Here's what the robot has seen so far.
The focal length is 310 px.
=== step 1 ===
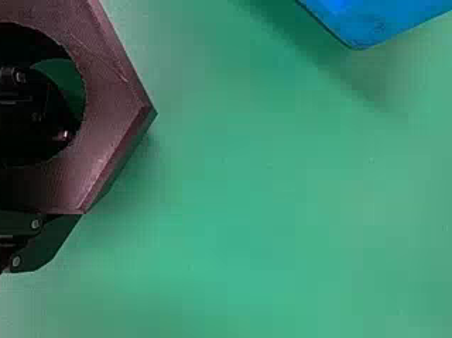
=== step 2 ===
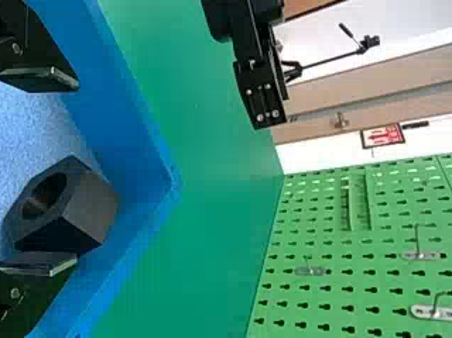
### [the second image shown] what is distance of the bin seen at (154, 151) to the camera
Around 34.6cm

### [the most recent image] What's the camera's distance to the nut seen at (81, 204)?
Around 25.5cm

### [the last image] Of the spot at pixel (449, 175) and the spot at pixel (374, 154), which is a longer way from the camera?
The spot at pixel (374, 154)

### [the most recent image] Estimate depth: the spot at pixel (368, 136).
Around 144.1cm

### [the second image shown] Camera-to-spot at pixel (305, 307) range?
Around 73.5cm

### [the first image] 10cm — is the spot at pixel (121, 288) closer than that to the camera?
Nope

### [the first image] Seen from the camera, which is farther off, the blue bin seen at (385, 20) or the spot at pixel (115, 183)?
The blue bin seen at (385, 20)

